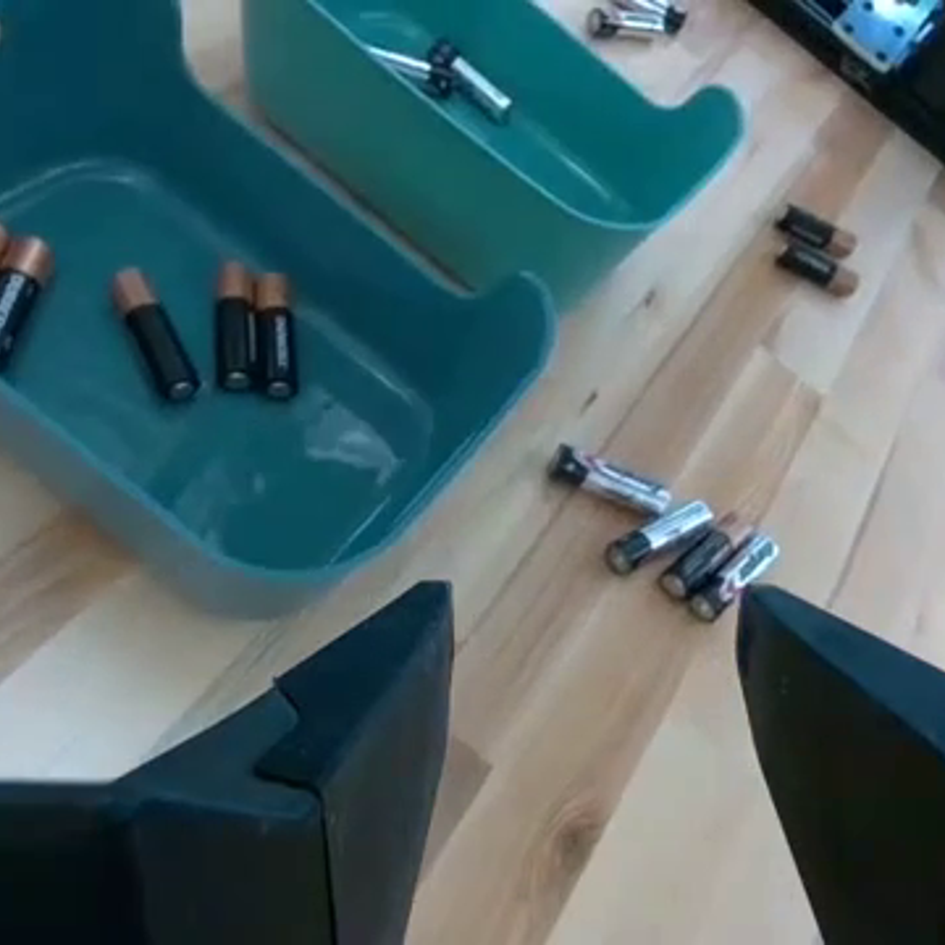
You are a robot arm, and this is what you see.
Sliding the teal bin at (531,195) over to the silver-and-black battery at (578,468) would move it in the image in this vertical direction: down.
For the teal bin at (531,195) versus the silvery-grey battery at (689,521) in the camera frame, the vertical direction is up.
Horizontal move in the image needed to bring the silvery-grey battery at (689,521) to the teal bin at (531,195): left.
